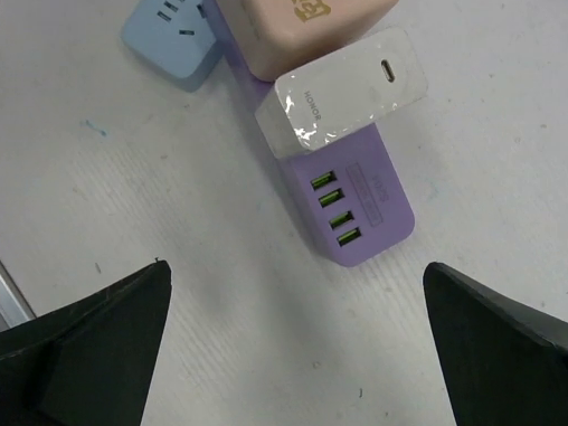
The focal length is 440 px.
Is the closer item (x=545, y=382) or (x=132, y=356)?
(x=545, y=382)

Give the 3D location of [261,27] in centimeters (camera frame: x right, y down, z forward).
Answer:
(-0.8, -6.2, 14.8)

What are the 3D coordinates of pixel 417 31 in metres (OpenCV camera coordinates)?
(0.081, -0.109, 0.262)

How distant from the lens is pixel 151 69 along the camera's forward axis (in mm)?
255

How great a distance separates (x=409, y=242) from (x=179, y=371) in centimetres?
15.1

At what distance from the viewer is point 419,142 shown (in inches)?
10.21

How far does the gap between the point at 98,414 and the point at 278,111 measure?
0.106 metres

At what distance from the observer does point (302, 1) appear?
0.148 m

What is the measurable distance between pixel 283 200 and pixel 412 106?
9.5cm

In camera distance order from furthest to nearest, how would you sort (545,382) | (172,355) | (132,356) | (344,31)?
(172,355) > (344,31) > (132,356) > (545,382)

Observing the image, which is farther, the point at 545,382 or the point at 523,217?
the point at 523,217

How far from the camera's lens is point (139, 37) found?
0.227m

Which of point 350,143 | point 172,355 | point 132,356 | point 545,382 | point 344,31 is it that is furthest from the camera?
point 172,355

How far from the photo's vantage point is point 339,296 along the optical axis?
253 mm

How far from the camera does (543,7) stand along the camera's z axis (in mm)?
267

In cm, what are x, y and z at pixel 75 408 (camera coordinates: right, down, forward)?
(-4.3, 4.0, 9.0)

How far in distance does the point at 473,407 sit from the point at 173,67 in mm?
201

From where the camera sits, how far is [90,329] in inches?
3.76

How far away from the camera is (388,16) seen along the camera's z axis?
0.859 feet

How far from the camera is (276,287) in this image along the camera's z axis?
25.2cm

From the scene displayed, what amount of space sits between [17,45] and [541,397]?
0.965ft

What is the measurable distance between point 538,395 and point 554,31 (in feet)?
0.883
